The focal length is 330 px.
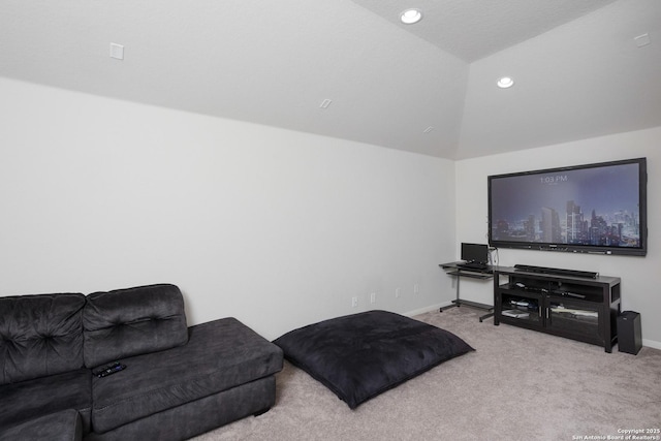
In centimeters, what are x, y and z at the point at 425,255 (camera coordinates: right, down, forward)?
(144, 54, 496)

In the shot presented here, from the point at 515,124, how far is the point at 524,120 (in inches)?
4.9

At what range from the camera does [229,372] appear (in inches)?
86.3

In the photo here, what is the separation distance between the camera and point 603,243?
3.84 metres

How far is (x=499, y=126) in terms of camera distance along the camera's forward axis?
13.4 feet

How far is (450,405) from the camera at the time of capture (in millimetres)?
2447

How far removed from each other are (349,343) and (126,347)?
5.76ft

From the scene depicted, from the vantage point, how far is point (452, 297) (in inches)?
213

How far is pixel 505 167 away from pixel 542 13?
2693 millimetres

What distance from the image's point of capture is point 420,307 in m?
4.89

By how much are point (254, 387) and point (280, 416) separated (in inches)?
11.4

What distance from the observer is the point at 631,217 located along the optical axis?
144 inches

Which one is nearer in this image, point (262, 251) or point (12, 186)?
point (12, 186)

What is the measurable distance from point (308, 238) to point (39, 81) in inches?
102

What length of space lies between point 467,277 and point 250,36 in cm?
466

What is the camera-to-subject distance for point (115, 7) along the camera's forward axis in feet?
6.43

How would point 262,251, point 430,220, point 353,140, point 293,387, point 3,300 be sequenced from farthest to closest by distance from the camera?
point 430,220 > point 353,140 > point 262,251 > point 293,387 > point 3,300

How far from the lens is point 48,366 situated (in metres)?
2.07

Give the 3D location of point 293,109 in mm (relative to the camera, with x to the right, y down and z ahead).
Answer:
(-364, -1099, 3232)

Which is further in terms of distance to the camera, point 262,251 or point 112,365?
point 262,251

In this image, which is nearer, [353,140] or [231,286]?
[231,286]

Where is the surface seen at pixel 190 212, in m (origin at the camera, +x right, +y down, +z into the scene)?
(-1.27, -0.08, 2.96)

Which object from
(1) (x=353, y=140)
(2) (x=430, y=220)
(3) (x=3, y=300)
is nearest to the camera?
(3) (x=3, y=300)
